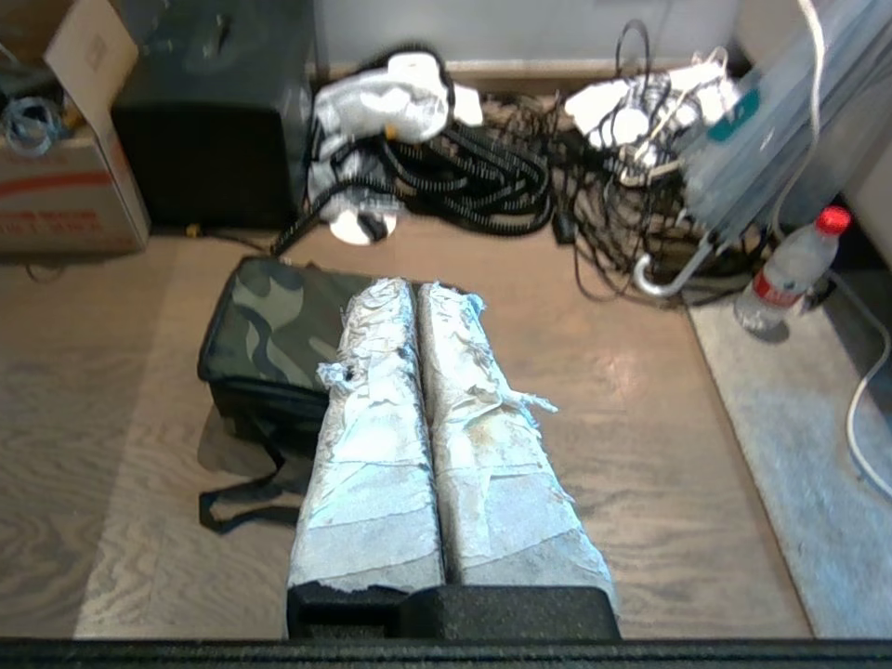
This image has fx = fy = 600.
The longest side of the plastic bottle is approximately 21.2 cm.
The physical width of the plastic bottle comes out to 6.4 cm.
The camera is separated from the camouflage bag by 70.8 cm.
